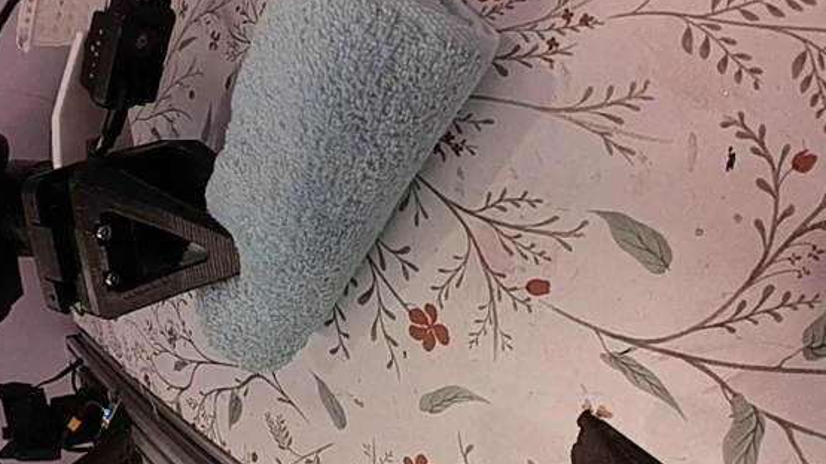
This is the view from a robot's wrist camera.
Distance from the claw tips to the light blue towel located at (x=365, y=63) is estimated at 97 millimeters.
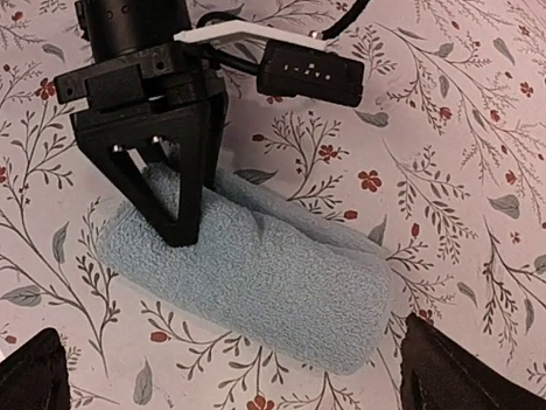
Distance from the claw tips to the blue towel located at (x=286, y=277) is estimated at 104 millimeters.
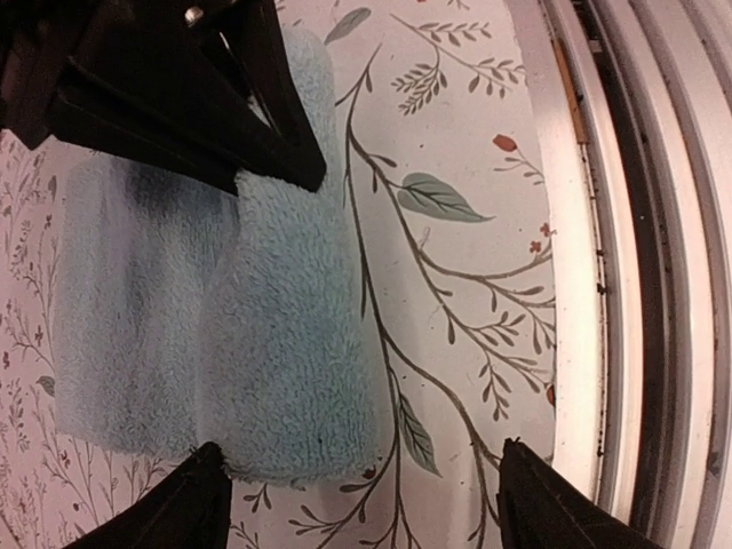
Distance from the claw tips to the blue towel located at (x=207, y=325) is estimated at 57 millimeters.
